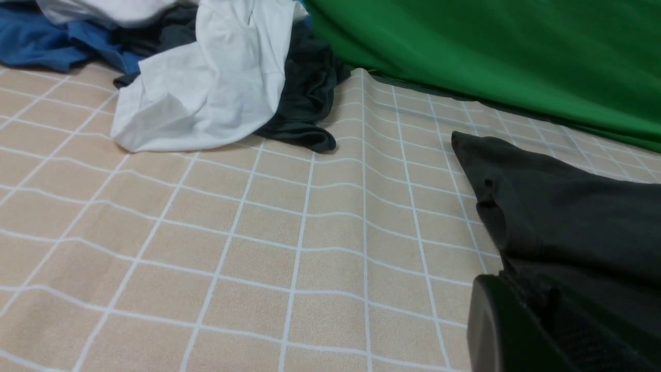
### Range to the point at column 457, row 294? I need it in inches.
Roughly 12.8 inches.

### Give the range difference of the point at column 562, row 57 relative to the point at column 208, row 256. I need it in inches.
About 12.5 inches further away.

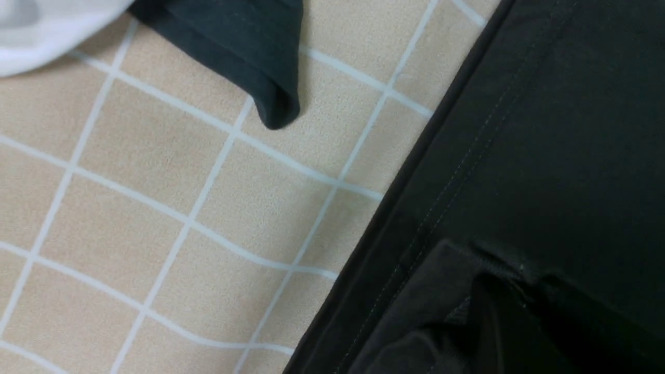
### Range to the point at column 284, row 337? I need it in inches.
Roughly 8.0 inches.

